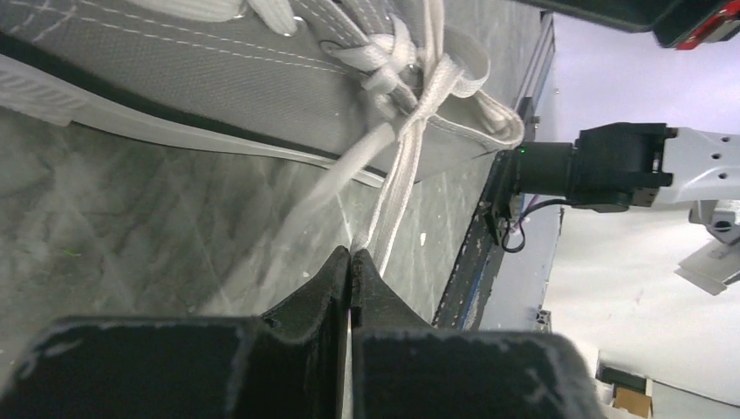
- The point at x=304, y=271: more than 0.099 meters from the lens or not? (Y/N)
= Y
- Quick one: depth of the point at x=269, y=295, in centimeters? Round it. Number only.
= 16
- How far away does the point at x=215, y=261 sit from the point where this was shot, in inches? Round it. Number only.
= 6
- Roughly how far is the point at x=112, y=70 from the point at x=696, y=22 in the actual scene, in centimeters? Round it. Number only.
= 17
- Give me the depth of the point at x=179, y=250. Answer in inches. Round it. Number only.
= 5
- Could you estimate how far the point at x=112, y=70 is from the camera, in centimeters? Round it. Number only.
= 9
